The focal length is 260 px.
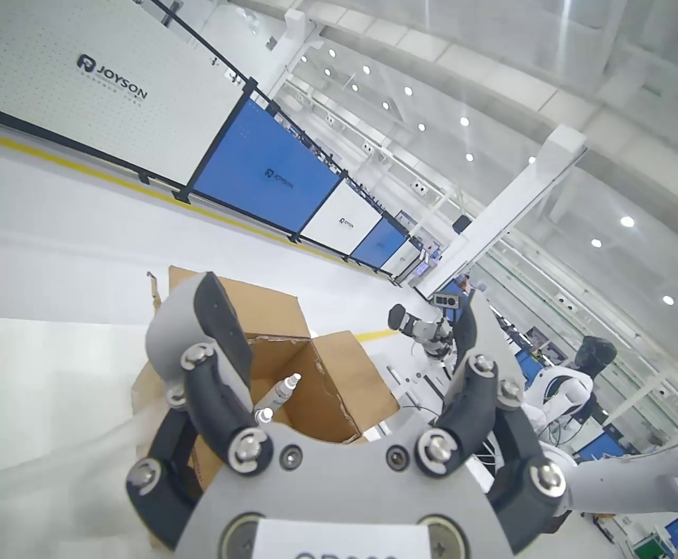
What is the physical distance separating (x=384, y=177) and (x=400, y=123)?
1.736 m

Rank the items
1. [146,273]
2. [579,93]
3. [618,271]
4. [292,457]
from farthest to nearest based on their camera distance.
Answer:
[618,271] > [579,93] > [146,273] > [292,457]

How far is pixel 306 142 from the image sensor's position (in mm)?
2630

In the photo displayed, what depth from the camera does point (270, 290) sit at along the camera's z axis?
1.947 ft

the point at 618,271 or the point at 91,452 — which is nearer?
the point at 91,452

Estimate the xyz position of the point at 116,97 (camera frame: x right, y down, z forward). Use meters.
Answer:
(-1.509, -1.207, 1.534)

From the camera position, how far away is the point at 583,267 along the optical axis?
6793 mm

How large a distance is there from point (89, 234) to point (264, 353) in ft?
4.869

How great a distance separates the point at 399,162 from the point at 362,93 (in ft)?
7.939

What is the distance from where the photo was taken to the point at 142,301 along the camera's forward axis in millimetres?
1243

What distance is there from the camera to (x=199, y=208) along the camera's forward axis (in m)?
2.359

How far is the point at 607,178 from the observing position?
5.430 m

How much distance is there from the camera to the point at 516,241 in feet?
24.228

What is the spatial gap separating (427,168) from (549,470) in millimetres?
8565

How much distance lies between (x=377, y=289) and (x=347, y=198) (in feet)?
6.442

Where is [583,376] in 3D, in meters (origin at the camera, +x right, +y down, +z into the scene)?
(1.437, 0.583, 1.433)

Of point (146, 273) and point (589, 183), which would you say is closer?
point (146, 273)

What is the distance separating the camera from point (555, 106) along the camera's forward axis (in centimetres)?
528.3

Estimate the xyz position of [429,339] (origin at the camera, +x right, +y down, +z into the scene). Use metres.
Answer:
(0.184, 0.129, 0.546)

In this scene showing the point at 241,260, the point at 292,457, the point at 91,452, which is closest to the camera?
the point at 292,457

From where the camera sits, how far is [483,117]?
19.847 ft

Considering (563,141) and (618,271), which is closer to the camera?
(563,141)

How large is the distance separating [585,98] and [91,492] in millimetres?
8468
